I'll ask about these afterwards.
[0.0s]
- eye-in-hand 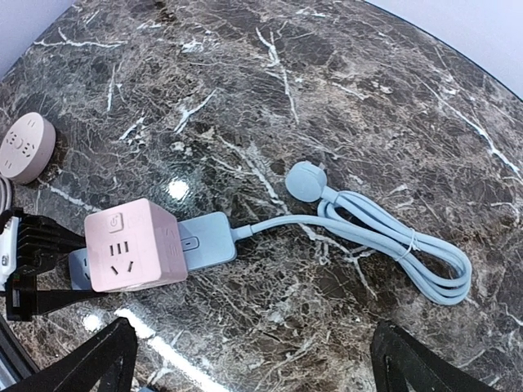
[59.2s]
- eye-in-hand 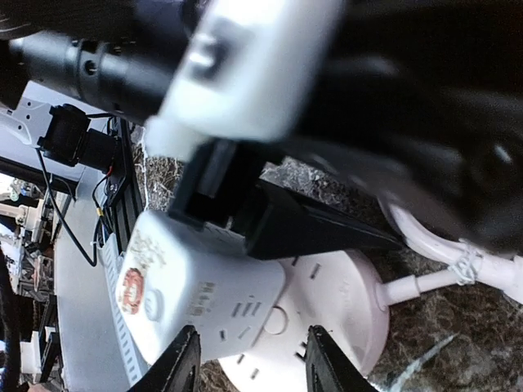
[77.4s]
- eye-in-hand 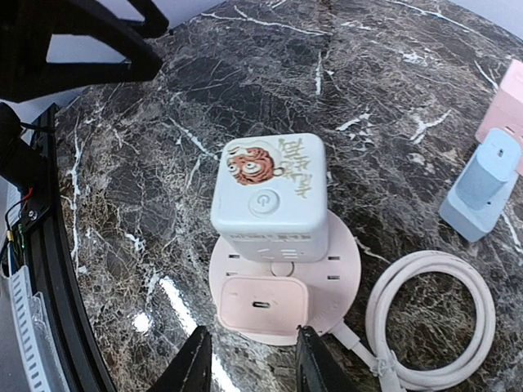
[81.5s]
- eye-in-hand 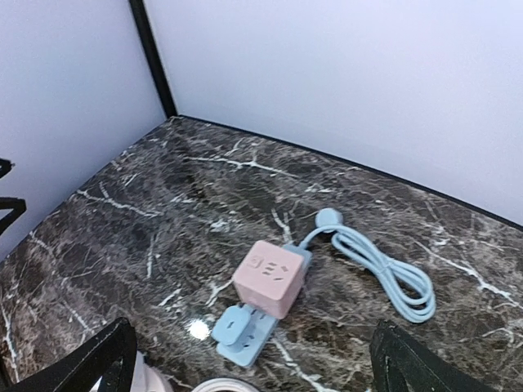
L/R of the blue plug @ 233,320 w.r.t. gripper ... left
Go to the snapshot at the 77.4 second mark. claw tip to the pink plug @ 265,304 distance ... 3.0 centimeters
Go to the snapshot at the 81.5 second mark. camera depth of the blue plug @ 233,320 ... 27.3 centimeters
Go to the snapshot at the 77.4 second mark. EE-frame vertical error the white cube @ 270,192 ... up 3.3 centimeters
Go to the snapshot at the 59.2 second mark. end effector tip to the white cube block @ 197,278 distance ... 3.1 centimeters
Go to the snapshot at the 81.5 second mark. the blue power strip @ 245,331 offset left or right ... left 1.0 centimeters
